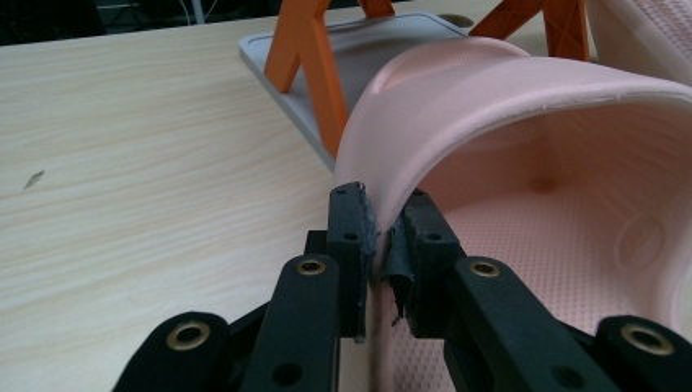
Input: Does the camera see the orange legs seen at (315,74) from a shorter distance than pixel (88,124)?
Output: Yes.
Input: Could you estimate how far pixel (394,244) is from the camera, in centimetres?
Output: 8.5
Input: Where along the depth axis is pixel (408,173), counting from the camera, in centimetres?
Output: 8.9
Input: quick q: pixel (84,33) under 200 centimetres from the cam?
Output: Yes.
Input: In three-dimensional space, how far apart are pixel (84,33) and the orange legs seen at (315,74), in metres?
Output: 1.628
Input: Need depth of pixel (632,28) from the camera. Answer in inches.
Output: 11.0
